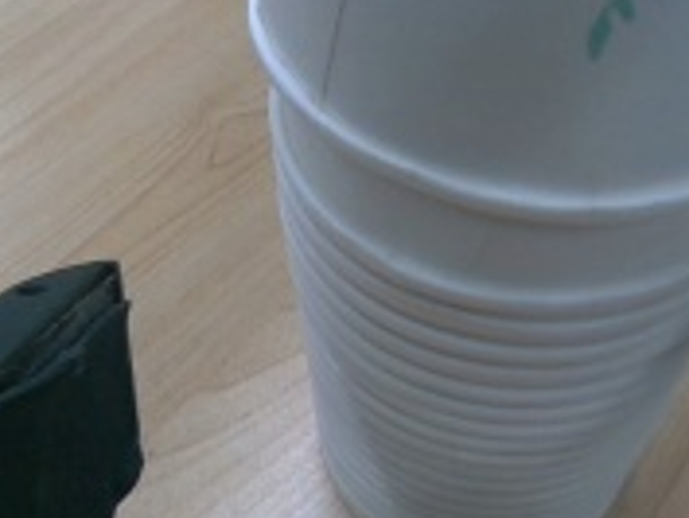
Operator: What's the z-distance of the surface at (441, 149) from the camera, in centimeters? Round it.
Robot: 9 cm.
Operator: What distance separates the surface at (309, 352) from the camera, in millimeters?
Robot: 151 mm.
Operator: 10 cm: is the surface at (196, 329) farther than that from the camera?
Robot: Yes.
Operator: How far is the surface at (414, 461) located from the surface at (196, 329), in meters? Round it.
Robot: 0.09 m.
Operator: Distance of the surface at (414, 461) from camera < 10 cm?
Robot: No.
